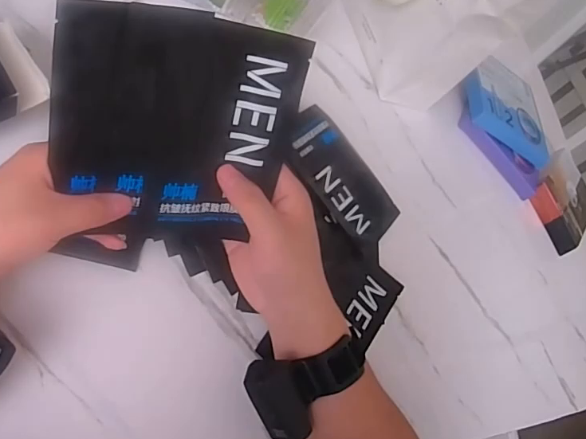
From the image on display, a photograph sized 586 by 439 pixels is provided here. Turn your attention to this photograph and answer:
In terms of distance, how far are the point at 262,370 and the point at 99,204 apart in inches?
6.58

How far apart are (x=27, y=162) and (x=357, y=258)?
1.107ft

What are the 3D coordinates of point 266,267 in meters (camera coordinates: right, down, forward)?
(-0.018, 0.033, 0.342)

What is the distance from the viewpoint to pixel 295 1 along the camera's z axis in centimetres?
52.8

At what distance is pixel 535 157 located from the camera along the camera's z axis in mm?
733

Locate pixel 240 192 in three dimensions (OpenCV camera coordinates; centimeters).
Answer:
(-3.7, -1.9, 33.8)

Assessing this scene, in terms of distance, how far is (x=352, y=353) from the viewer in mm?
366

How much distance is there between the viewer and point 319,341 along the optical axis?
0.360 m

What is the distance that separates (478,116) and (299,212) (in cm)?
44.6

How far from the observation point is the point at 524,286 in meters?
0.660

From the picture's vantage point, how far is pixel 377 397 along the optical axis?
379 millimetres

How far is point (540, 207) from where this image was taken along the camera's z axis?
740 mm

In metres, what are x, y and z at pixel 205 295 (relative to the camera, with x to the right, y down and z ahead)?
(-0.074, 0.066, 0.413)

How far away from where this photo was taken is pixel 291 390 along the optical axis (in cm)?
35.7

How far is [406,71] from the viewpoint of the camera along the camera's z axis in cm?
61.0
